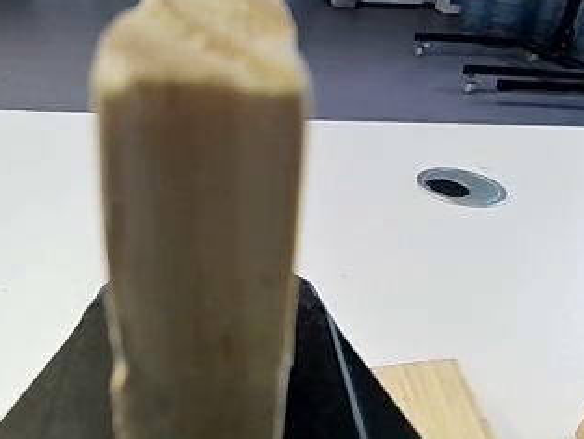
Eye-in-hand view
how far away is pixel [0, 205] from the camera in this shot
[A] 8.1 cm [B] 31.9 cm [C] 16.1 cm
[B]
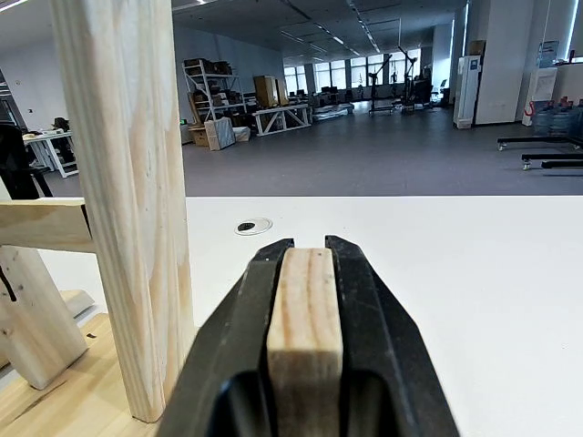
how far away is the standing leg @ [127, 200] from the camera in this shot
[A] 5.7 cm [B] 10.4 cm
[B]
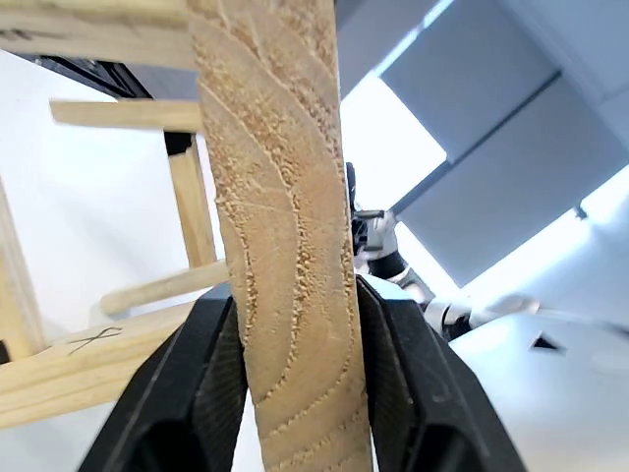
how far away is pixel [214, 22] from the camera in this shot
[A] 6.2 cm [B] 2.0 cm [C] 11.2 cm [D] 3.5 cm
[A]
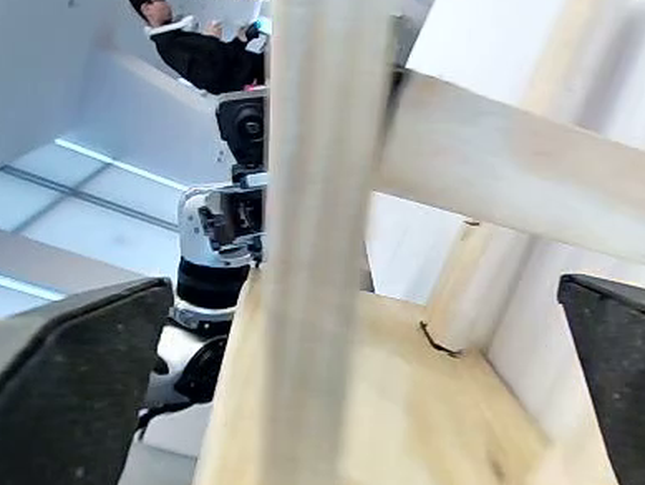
how far away is the crossbar @ [581, 190] from the camera in this shot
[A] 12.4 cm [B] 6.1 cm
[A]
